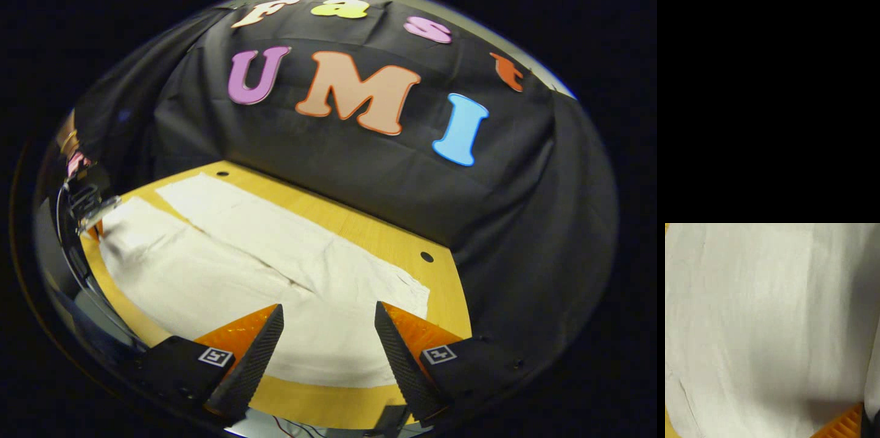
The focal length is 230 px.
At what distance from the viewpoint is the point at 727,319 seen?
15.9cm

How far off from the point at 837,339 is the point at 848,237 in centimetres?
7.0

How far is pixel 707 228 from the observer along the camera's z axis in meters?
0.157

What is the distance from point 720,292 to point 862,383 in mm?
118

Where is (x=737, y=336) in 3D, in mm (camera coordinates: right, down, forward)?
(-25, 5, 158)

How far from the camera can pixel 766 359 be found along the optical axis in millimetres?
152

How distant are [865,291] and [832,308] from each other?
23 millimetres

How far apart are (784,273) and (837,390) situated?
0.091m

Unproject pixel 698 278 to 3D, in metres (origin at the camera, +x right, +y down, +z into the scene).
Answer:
(-0.060, -0.042, 0.165)

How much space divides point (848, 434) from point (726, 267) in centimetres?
14.0

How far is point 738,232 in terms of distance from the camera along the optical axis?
0.478 ft

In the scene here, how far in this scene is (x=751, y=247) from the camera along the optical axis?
0.143 meters

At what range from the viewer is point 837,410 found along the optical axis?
0.457ft

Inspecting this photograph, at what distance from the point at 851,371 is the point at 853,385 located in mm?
11

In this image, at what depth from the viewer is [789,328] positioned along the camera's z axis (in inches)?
5.56

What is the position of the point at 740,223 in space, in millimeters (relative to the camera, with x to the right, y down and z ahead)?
(-30, -82, 145)

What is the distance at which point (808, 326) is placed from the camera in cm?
13.6

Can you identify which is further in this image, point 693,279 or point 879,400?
point 693,279

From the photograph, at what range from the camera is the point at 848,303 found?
123mm

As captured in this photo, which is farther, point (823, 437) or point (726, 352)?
point (726, 352)
